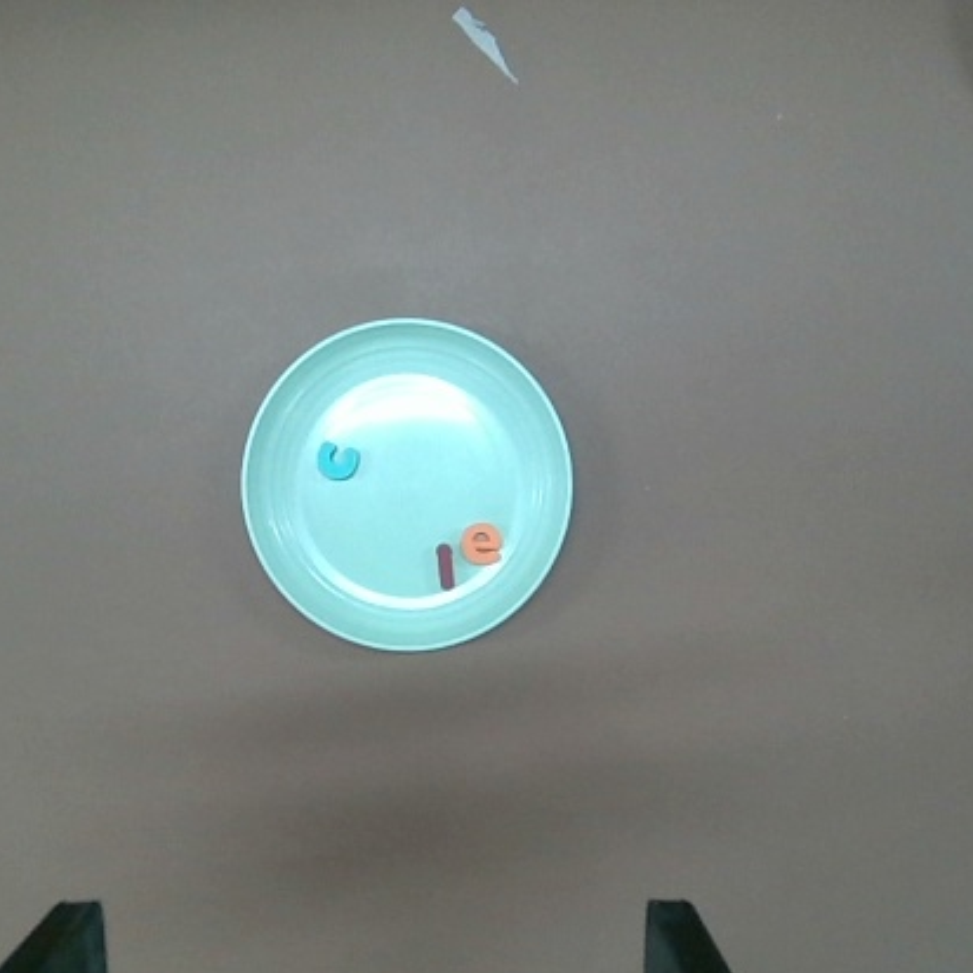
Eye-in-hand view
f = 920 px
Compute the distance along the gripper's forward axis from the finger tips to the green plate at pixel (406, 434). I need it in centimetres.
about 40.8 centimetres
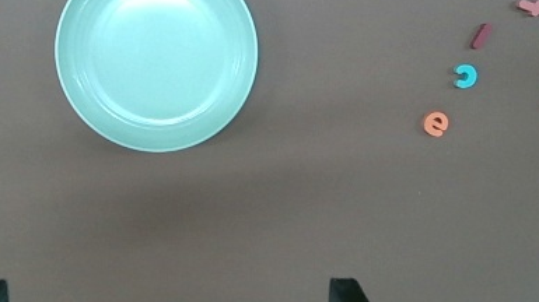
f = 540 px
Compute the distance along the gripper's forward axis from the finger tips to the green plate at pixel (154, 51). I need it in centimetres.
about 39.1 centimetres
